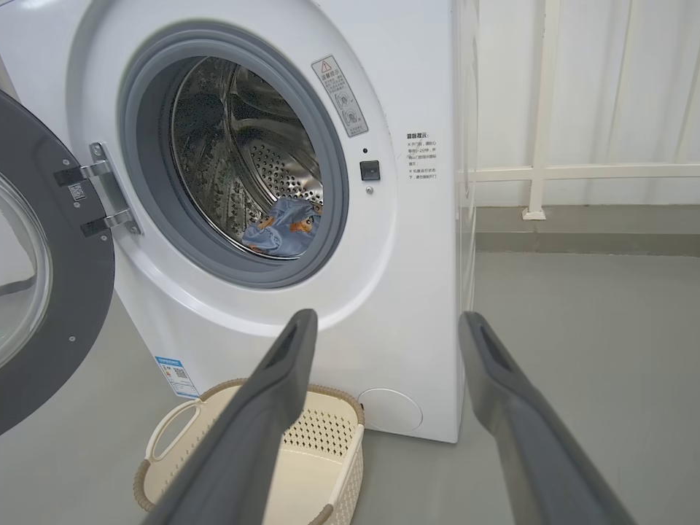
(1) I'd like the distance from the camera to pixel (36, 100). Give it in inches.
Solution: Approximately 19 in.
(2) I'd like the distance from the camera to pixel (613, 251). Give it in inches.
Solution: Approximately 41 in.
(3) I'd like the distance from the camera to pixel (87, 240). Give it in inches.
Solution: Approximately 20 in.
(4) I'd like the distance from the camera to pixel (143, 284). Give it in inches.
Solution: Approximately 24 in.
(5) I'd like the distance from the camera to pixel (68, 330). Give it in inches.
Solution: Approximately 19 in.
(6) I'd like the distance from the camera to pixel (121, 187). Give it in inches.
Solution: Approximately 21 in.
